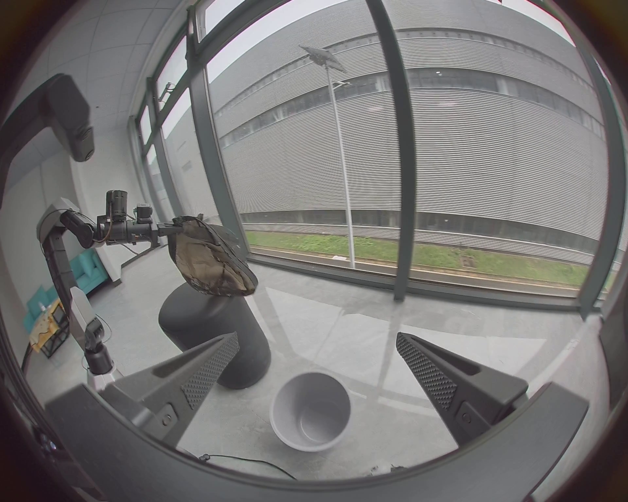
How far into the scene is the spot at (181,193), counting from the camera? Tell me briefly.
I'd say 196.0cm.
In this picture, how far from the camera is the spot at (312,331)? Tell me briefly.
Around 85.1cm.
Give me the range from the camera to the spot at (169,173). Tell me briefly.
Estimated at 185.5cm.
